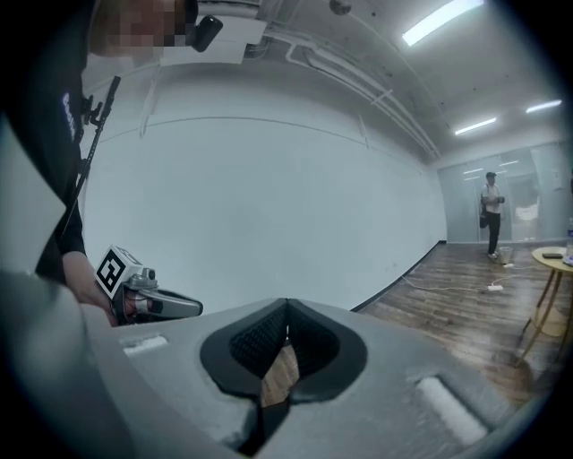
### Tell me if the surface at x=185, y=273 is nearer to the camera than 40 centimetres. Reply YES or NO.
NO

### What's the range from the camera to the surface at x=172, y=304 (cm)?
15.2 centimetres

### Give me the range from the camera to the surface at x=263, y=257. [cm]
100.8 centimetres

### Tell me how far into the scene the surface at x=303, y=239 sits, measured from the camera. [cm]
112.9 centimetres

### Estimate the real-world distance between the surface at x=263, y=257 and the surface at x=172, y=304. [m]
0.861 metres

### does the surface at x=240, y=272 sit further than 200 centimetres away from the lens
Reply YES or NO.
NO

